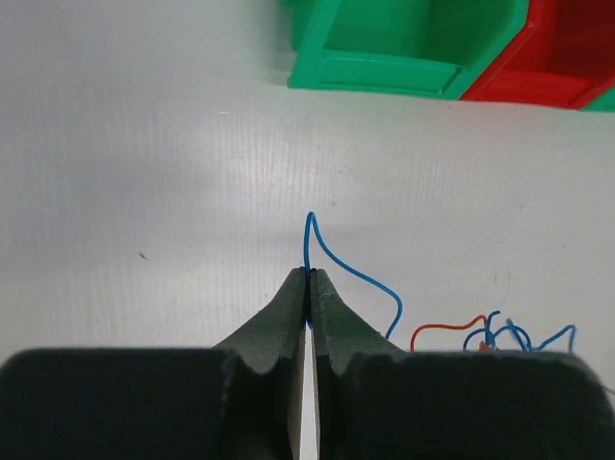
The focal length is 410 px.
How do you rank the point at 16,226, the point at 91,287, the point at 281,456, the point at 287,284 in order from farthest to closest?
the point at 91,287
the point at 16,226
the point at 287,284
the point at 281,456

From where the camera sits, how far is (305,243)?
11.68 inches

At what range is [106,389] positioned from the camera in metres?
0.03

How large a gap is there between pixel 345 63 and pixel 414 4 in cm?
9.3

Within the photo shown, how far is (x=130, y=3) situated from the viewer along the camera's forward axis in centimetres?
22.3

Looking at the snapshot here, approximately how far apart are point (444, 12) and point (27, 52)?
9.80 inches

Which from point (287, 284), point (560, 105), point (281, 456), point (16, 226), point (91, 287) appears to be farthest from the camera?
point (560, 105)

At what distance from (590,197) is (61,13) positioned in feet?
1.48

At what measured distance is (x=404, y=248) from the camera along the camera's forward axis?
32.9 cm

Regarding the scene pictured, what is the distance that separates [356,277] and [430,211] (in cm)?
8.1

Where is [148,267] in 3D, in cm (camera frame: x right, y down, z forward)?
(-10.3, 2.4, 26.4)

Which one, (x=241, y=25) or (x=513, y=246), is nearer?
(x=241, y=25)

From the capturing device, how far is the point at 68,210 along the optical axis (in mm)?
240

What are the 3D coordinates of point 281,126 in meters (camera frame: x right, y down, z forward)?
(-0.017, -0.068, 0.269)

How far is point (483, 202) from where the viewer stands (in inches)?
13.58

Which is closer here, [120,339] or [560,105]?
[120,339]

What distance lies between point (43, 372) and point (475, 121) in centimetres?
34.2

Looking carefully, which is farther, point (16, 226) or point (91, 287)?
point (91, 287)

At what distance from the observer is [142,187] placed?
250mm

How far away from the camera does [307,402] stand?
0.10 metres

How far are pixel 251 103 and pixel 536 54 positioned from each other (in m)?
0.23

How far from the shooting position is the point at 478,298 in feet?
1.22

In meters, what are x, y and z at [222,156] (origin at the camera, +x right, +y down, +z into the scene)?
(-0.054, -0.047, 0.262)
